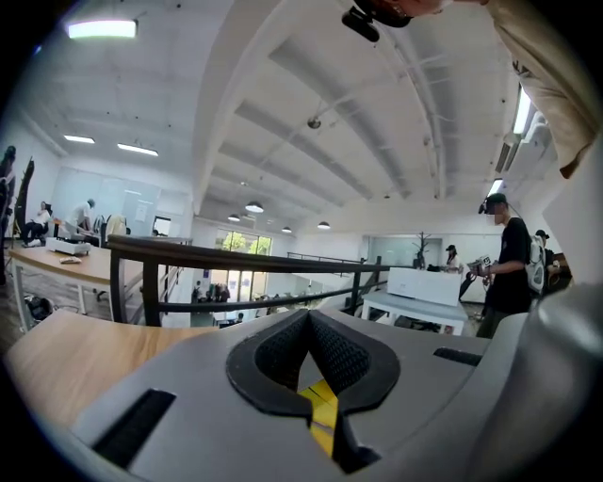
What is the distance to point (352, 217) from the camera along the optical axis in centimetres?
588.3

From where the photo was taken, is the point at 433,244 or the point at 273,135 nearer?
the point at 273,135

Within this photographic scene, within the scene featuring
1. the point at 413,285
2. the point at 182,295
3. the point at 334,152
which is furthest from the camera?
the point at 334,152

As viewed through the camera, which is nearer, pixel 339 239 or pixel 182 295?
pixel 182 295

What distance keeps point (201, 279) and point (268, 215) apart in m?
4.244

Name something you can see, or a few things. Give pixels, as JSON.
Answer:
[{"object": "ceiling strips", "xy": [101, 27]}]

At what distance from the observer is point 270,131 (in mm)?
2602

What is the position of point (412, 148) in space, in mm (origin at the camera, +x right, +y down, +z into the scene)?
(2378, -2049, 2404)

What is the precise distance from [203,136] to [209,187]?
4.827m

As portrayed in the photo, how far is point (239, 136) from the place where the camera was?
2.899 meters

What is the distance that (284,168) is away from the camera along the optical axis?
428.6 centimetres

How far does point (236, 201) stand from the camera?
5970 millimetres

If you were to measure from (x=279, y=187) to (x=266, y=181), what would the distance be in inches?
23.82

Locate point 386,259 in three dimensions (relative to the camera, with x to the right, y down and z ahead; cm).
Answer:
(346.8, 81.9, 556.7)

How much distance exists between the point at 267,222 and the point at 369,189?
4.550 metres

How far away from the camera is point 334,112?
193.9cm

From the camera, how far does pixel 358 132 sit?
2308 mm

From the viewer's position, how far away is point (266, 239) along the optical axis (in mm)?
6454
